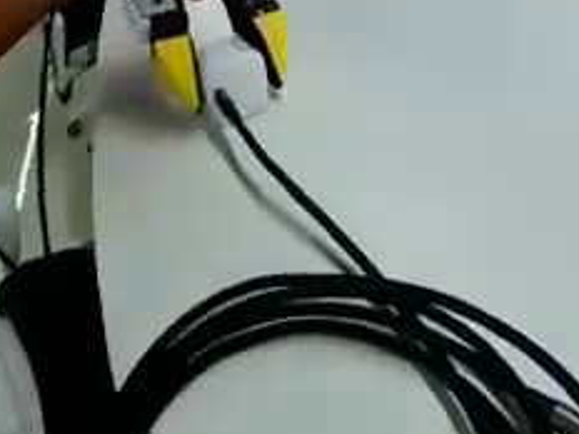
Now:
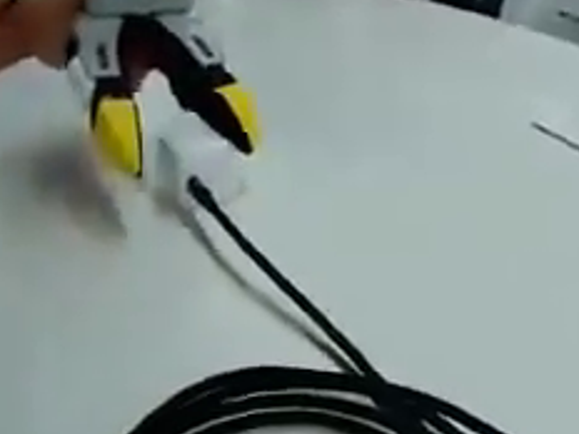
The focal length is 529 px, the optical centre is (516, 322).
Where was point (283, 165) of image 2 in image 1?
[517, 24]
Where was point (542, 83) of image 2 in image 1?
out of view
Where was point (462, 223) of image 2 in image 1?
out of view
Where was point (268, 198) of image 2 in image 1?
[520, 43]
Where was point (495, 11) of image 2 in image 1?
out of view
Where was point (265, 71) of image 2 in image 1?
out of view
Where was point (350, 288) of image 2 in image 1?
out of view
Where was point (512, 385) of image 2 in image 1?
out of view
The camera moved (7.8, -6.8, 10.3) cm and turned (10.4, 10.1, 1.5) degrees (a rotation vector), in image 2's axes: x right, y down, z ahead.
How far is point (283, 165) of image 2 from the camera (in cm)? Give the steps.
Same point in image 1: (517, 24)
Lens distortion: too large to triangulate
Depth by eye ≈ 31.5 cm
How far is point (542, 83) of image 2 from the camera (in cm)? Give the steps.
Same point in image 1: out of view, so can't triangulate
Depth by eye ≈ 65.4 cm
